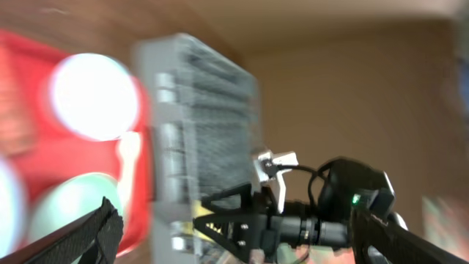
### Is the gripper going to be short of the red tray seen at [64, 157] even after moving 10 centimetres in the direction it points?
[A] Yes
[B] No
[A]

### How far do I shift left or right to line up with the red tray?
[A] left: 23.1 centimetres
[B] right: 23.1 centimetres
[A]

